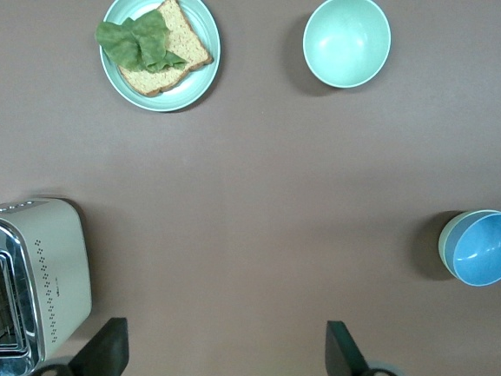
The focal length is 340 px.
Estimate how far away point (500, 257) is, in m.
0.596
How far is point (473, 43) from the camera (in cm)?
56.3
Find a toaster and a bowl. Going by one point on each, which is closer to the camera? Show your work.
Toaster: at (29, 271), depth ≈ 47.2 cm
Bowl: at (346, 34), depth ≈ 55.2 cm
Depths: 47.2 < 55.2
Closer: toaster
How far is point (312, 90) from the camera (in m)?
0.581
